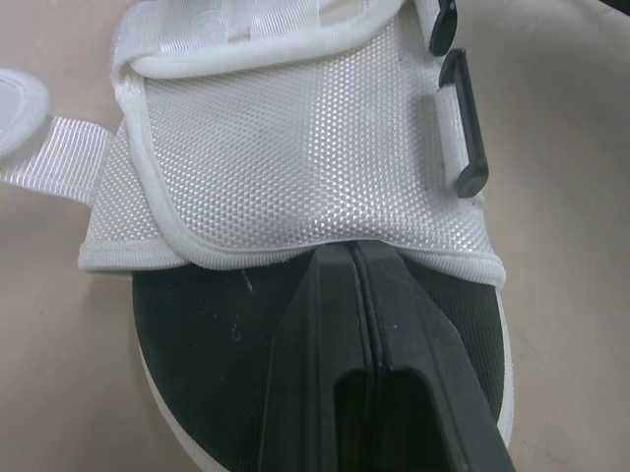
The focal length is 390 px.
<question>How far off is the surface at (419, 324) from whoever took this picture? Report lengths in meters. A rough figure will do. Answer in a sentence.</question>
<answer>The camera is 0.06 m from the surface at (419, 324).</answer>
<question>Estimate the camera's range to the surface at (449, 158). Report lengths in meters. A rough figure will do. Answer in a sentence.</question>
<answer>The surface at (449, 158) sits about 0.09 m away.</answer>
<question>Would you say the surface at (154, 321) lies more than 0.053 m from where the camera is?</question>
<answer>yes</answer>
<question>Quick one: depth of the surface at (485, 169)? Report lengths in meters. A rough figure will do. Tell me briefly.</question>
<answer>0.08 m.</answer>
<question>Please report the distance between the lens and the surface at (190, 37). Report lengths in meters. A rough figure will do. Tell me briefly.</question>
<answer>Approximately 0.13 m.</answer>
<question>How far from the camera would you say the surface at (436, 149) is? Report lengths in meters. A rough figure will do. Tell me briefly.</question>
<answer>0.10 m.</answer>
